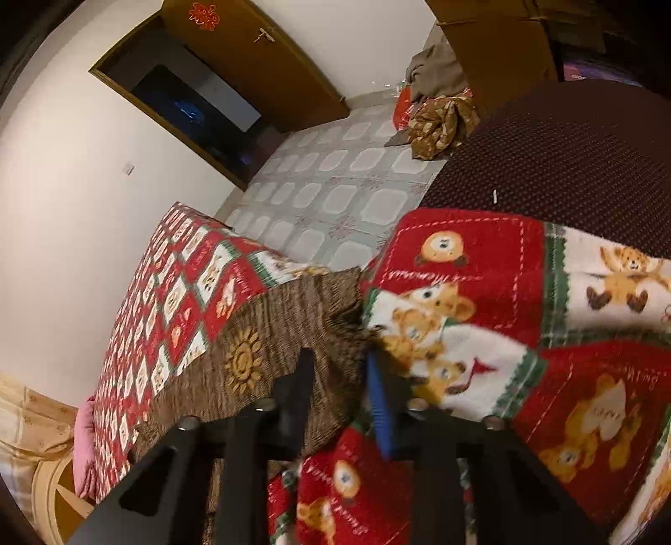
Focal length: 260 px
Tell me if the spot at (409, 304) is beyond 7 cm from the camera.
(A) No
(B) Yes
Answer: (B) Yes
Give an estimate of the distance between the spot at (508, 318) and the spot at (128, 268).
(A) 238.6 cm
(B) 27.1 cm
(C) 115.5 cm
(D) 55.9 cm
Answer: (A) 238.6 cm
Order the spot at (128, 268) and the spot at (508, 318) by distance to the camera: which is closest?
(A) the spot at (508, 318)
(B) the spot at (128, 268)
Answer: (A) the spot at (508, 318)
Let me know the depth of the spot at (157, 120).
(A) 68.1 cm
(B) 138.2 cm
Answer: (B) 138.2 cm
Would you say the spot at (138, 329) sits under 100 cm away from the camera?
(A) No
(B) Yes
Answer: (B) Yes
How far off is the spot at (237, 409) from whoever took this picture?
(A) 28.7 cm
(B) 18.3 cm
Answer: (B) 18.3 cm
